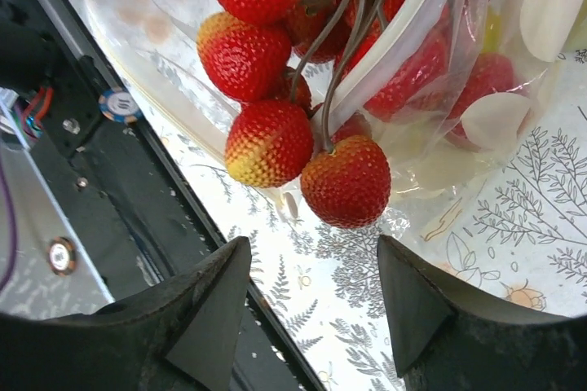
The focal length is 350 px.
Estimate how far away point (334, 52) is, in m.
0.153
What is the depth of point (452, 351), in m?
0.069
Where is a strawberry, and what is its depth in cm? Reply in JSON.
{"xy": [243, 49], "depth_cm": 13.4}
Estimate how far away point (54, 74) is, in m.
0.343
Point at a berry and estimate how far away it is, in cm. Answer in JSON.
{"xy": [346, 175], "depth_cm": 13.6}
